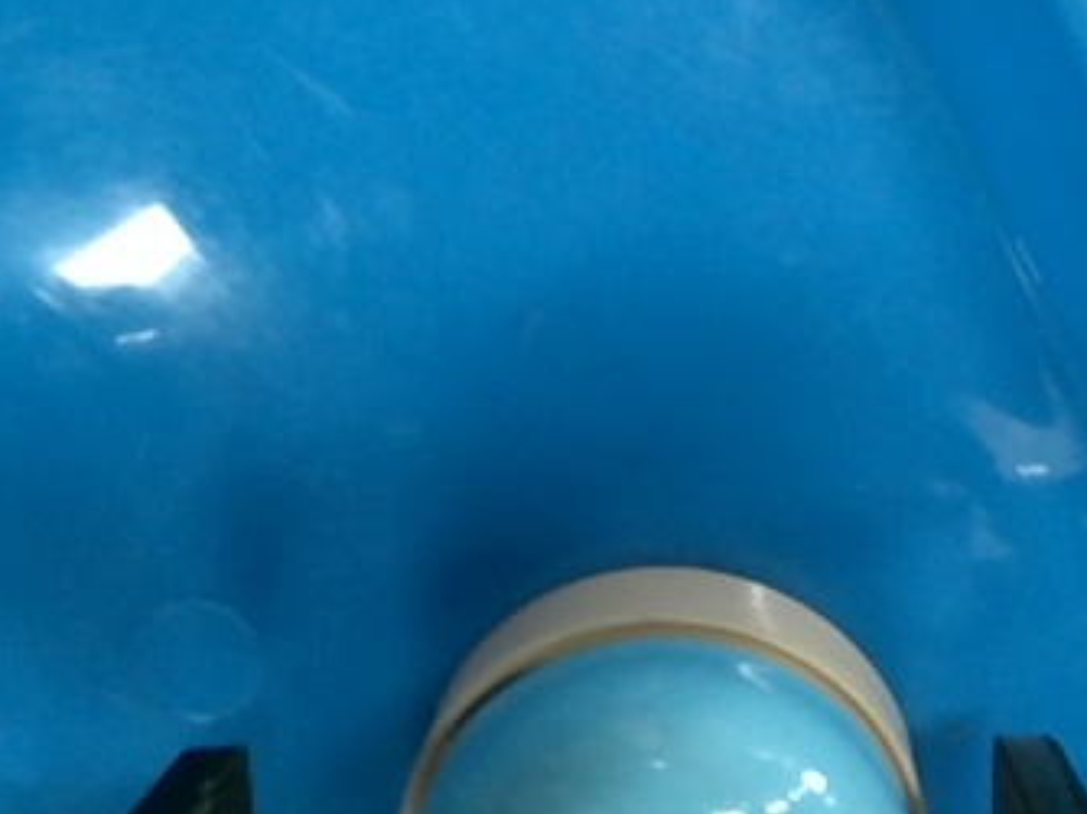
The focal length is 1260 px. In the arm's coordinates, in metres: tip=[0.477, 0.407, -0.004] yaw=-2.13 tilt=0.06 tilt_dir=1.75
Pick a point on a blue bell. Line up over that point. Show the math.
Blue bell: at (665, 812)
Spot straight below the gripper: (624, 766)
Gap right in the image ≈ 0.008 m
Gap up in the image ≈ 0.016 m, after correcting for the viewing angle (in raw pixels, the point is below the landing spot)
Image right, in the arm's axes = (cos(yaw), sin(yaw)) = (cos(-2.13), sin(-2.13)) = (-0.531, -0.848)
Image up, in the arm's axes = (-sin(yaw), cos(yaw)) = (0.848, -0.531)
Move = gap right × image right + gap up × image up = 0.008 × (-0.531, -0.848) + 0.016 × (0.848, -0.531) = (0.009, -0.015) m
Target = tip + move = (0.477, 0.407) + (0.009, -0.015) = (0.486, 0.392) m
Distance to move = √(0.009² + (-0.015)²) = 0.017 m
Already lined up (within 0.02 m)? 0.017 < 0.02, so yes
